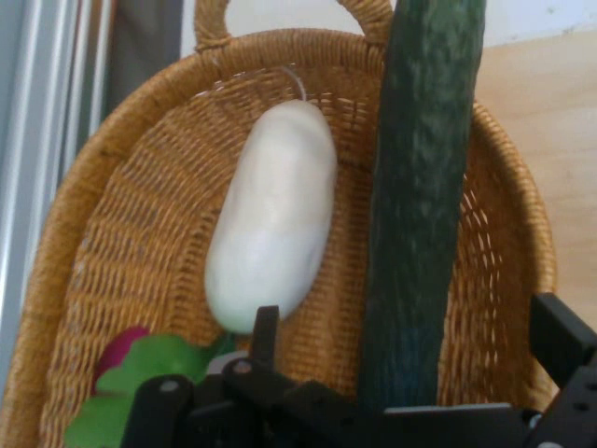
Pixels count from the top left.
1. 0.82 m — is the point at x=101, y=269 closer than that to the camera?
yes
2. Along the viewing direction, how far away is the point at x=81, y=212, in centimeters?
Roughly 32.5 cm from the viewpoint.
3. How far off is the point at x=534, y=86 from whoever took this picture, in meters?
Depth: 0.315 m.
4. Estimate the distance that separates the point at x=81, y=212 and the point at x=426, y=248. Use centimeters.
20.3 cm
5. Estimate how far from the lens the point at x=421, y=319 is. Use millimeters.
226 mm.
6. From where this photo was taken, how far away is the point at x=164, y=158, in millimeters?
That's 343 mm.
